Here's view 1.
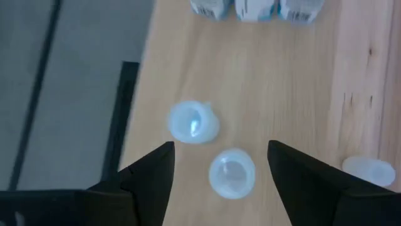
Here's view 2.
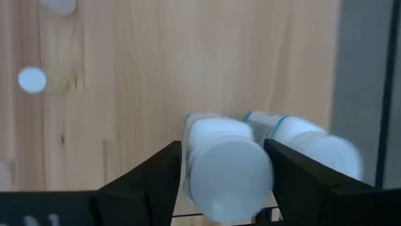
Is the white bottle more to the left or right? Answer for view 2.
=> right
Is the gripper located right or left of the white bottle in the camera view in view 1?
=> left
